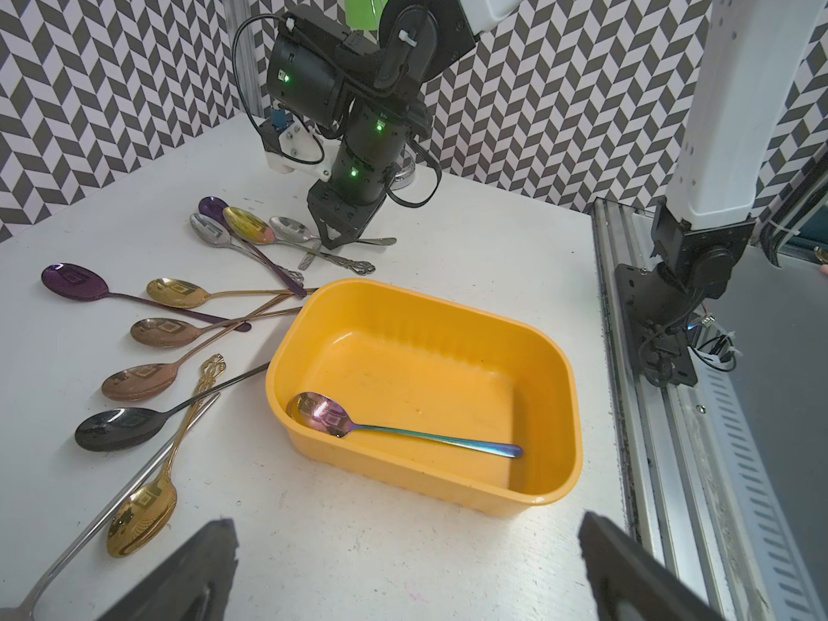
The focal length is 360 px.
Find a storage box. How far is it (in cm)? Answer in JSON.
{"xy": [431, 366], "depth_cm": 37.4}
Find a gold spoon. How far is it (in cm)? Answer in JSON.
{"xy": [140, 381], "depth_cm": 30.8}
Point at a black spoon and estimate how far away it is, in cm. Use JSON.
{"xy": [119, 428], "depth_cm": 27.5}
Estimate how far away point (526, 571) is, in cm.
26.7
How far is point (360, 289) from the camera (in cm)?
36.1
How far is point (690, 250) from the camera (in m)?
0.36
